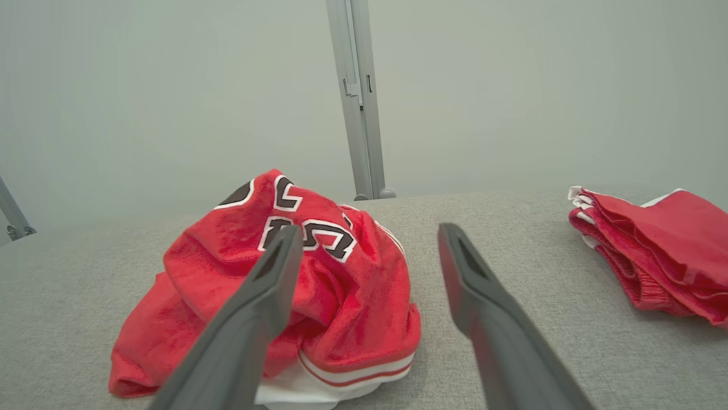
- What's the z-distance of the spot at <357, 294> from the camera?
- 190 millimeters from the camera.
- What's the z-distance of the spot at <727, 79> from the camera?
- 645 millimeters from the camera.
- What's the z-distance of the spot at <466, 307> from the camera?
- 84 millimeters from the camera.
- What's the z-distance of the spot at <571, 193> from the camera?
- 351 millimeters from the camera.
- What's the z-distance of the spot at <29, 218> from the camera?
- 925 millimeters from the camera.
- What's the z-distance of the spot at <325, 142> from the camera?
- 777 millimeters from the camera.
